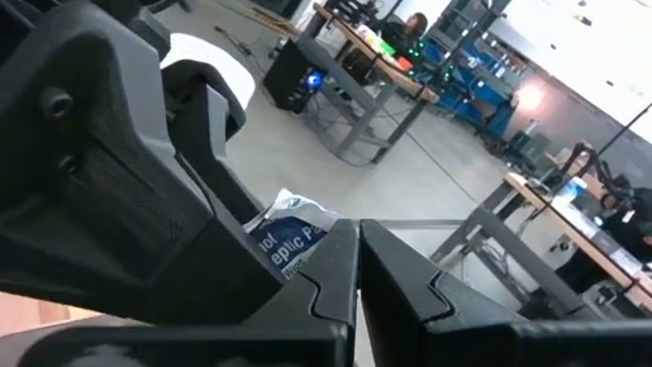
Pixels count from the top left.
What's the depth to the spot at pixel <375, 166>, in centimeters? Round it. Answer: 386cm.
What's the depth to the spot at pixel <322, 89>, in centimeters? Round it. Answer: 374cm.
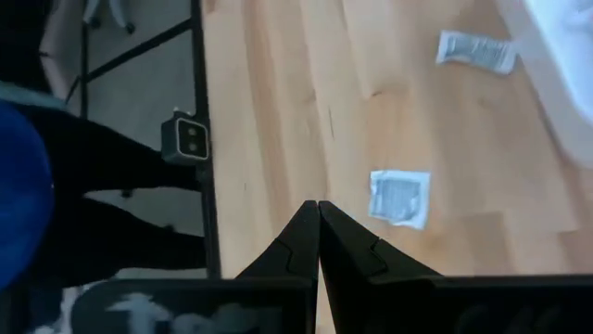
What's the depth to the spot at pixel <116, 112>, in centimeters? Round it. Answer: 179cm.
What's the depth to the spot at pixel <23, 61>, in centimeters? Round it. Answer: 209cm.
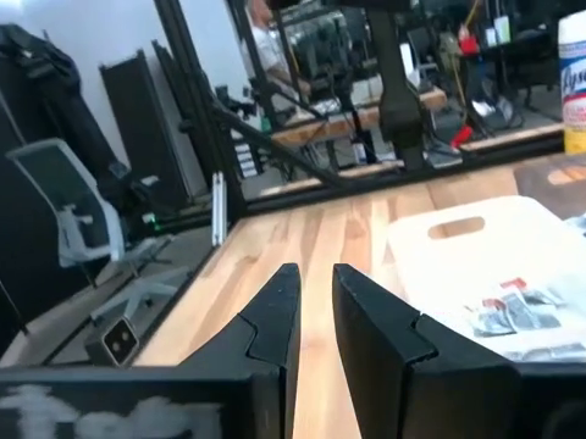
What's the depth to the spot at pixel <526, 315>, in centimeters? Round it. Answer: 33cm.
What's the depth to the spot at pixel <369, 176>, in centimeters? Round it. Answer: 79cm.
